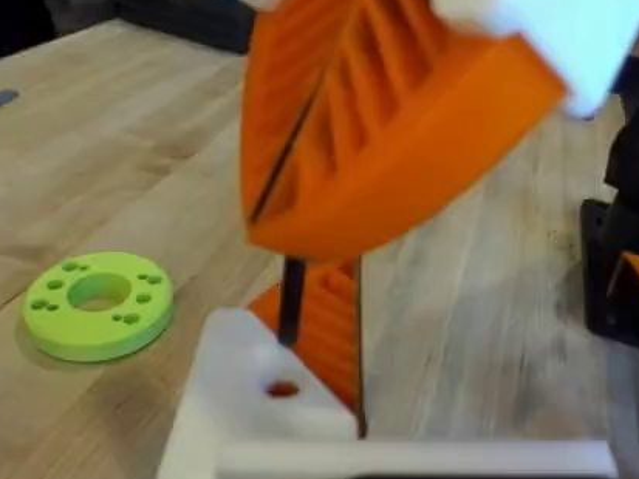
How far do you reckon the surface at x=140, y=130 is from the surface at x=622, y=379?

49.8 cm

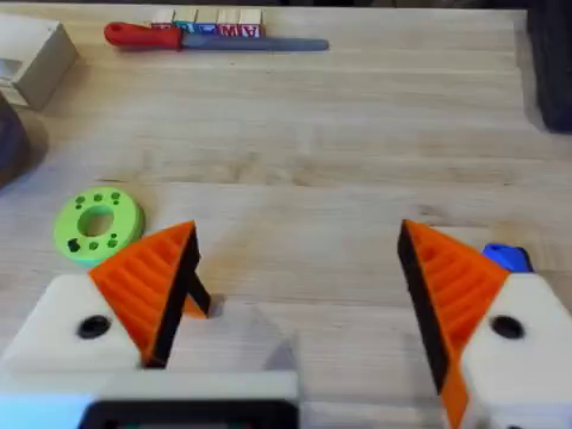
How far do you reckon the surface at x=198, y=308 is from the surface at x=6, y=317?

20.0 cm

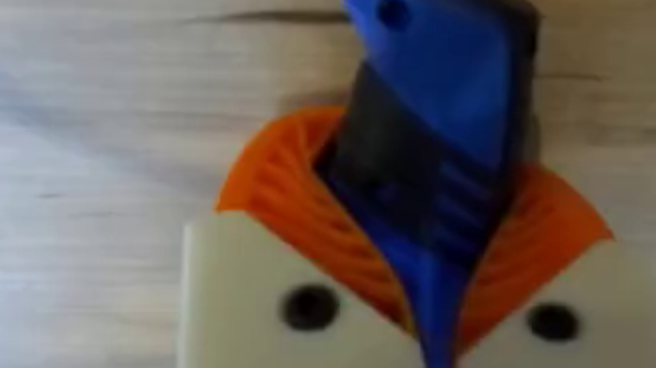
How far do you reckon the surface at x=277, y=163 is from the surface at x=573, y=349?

8.2 cm

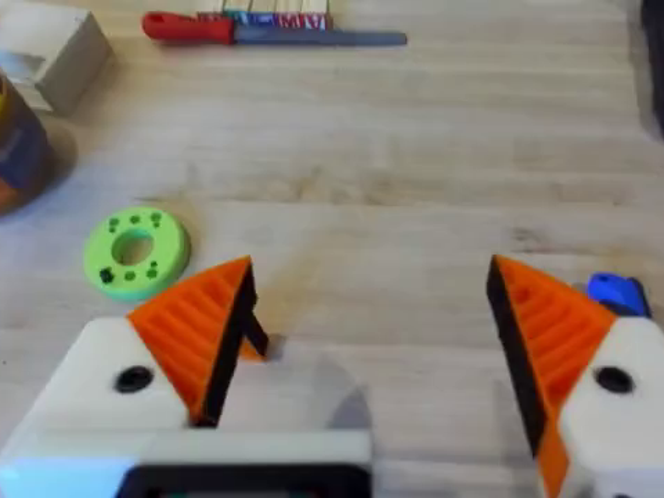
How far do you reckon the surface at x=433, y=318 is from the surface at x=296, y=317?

11.9 cm

